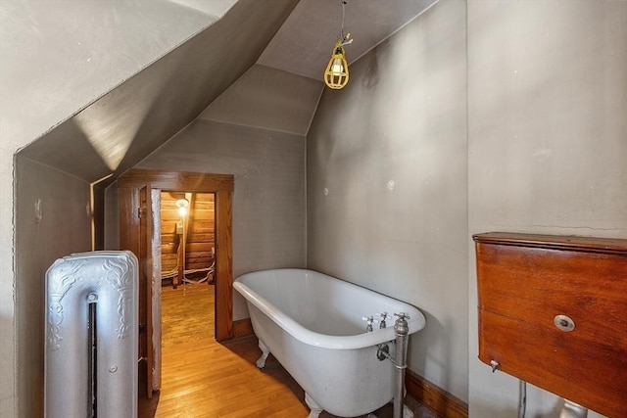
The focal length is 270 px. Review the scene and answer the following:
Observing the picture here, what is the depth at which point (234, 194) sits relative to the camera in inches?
118

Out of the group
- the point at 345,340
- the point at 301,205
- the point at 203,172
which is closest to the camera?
the point at 345,340

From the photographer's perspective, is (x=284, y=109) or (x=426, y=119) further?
(x=284, y=109)

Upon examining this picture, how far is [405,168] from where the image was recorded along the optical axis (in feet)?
6.69

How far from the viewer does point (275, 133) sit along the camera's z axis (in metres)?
3.21

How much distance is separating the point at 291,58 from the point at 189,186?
1563 millimetres

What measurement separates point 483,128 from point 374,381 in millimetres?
1492

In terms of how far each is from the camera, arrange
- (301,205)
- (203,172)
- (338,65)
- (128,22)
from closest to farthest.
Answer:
(128,22)
(338,65)
(203,172)
(301,205)

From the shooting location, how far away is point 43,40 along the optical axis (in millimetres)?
748

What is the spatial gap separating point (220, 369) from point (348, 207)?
71.4 inches

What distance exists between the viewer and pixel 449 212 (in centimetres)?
174

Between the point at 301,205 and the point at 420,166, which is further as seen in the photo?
the point at 301,205

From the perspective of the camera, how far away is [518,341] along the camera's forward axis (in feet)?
3.09

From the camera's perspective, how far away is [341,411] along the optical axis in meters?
1.56

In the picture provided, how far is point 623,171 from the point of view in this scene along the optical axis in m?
0.96

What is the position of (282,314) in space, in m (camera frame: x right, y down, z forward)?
(-0.20, 0.67, 1.75)

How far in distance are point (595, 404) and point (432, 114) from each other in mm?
1599

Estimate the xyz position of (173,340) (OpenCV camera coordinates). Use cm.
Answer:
(-145, 137, 285)

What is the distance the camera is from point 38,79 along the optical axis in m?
0.76

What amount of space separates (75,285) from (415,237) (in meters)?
1.86

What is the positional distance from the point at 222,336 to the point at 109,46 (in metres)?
2.76

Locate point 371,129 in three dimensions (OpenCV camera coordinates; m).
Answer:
(0.50, -0.68, 2.36)

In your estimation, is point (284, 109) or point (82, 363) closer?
point (82, 363)
